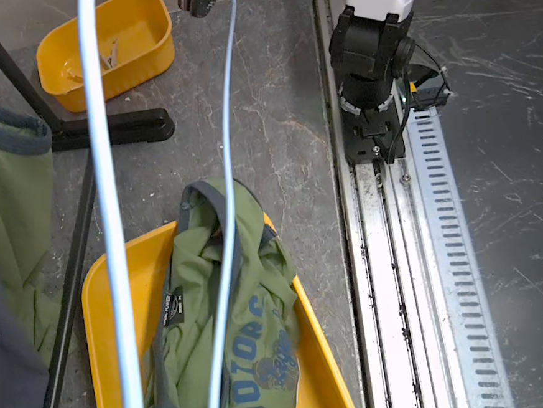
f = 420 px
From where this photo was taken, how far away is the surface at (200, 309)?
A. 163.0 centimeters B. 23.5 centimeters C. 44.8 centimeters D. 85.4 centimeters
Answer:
C
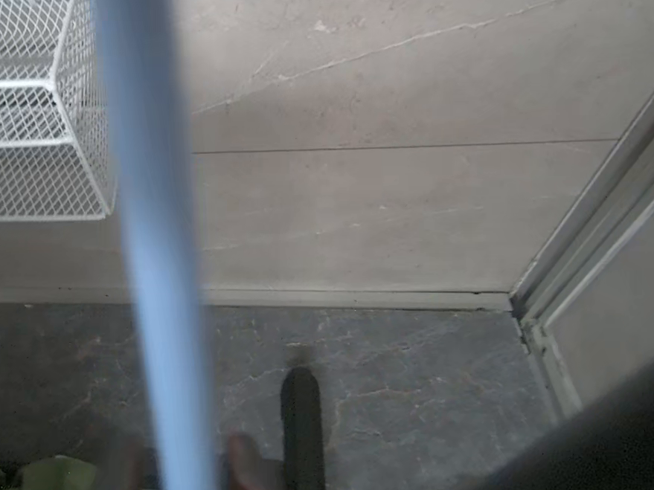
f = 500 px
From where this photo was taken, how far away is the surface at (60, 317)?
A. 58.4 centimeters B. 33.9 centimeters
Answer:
A
